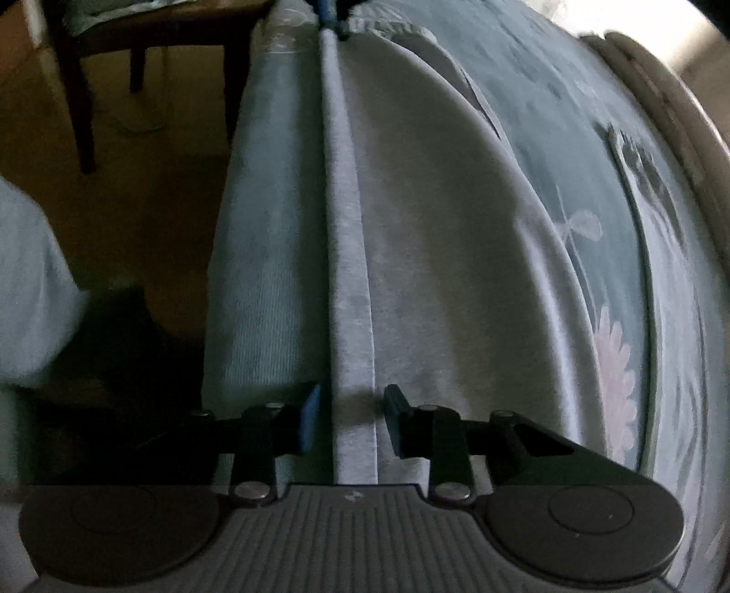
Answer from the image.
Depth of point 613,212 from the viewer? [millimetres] 257 mm.
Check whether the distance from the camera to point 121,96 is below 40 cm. No.
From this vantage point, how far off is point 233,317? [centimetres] 16.1 cm.
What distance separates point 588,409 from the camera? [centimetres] 17.6 cm.
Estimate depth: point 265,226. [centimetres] 17.8 cm.
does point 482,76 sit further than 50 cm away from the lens No.
